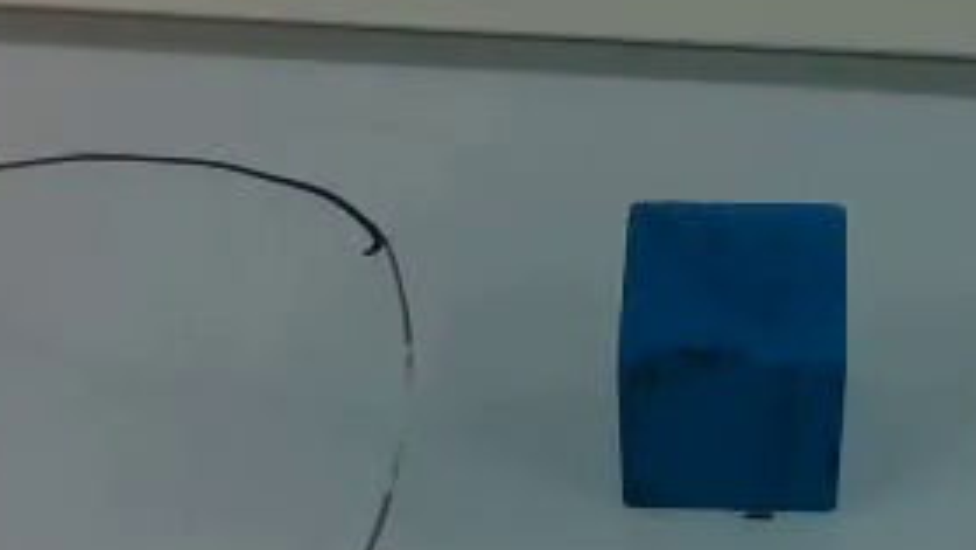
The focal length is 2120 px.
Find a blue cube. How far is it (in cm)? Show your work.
Location: (736, 359)
Edges: (729, 509), (735, 204)
Apparent size = sqrt((735 - 729)^2 + (509 - 204)^2) = 305 px
True size ≈ 6.9 cm
Depth = focal length * true size / apparent size = 2120 * 6.9 / 305 = 48.0 cm
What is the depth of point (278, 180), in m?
0.570
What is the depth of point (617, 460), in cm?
50.3
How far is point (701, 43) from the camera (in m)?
0.609
